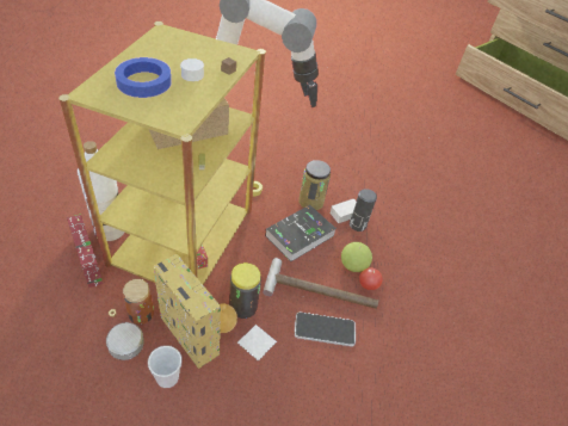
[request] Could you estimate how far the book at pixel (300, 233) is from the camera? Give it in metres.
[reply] 1.39
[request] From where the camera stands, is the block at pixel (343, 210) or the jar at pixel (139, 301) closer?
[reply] jar
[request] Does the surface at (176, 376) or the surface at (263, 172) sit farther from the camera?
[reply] surface at (263, 172)
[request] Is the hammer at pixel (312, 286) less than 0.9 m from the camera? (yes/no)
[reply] No.
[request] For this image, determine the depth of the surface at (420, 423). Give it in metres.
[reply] 1.09
